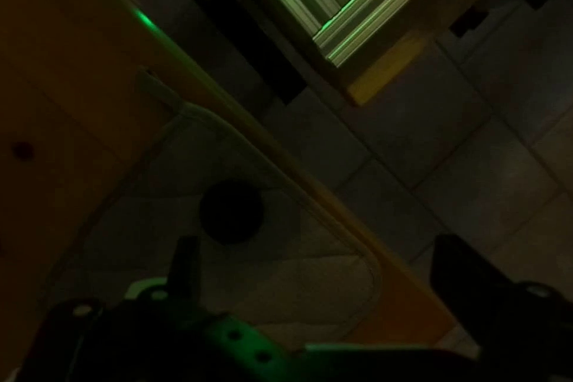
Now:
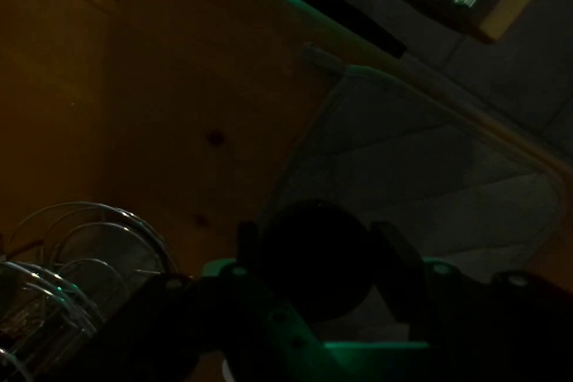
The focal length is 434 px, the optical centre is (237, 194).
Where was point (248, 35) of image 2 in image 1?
[77, 41]
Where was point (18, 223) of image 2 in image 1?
out of view
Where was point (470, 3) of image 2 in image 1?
[337, 64]
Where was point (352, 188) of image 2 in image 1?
[171, 238]
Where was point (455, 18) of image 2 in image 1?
[328, 74]
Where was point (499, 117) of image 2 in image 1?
[381, 169]
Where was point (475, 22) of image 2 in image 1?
[344, 83]
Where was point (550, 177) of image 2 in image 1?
[369, 261]
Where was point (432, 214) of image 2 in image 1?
[251, 280]
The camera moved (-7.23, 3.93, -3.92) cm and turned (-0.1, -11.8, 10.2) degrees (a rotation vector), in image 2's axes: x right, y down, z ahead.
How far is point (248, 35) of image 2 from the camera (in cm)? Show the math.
Match in image 1: (77, 41)
Lens distortion: small
Corrected for the turn = (77, 41) rotated by (0.1, 11.8, -10.2) degrees = (149, 70)
Disparity in x = 149 − 248 = -99 px
Pixels from centre = 149 − 237 = -88 px
Depth = (focal length × move right − pixels from centre × move ahead) ÷ disparity = (434 × (-7.23) − (-88) × (-3.92)) ÷ (-99) = (-3137.82 − 344.96) ÷ (-99) = -3482.78 ÷ (-99) = 35.2 cm
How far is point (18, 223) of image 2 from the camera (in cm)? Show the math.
Match in image 1: out of view, so can't triangulate
Estimated depth ≈ 43.3 cm
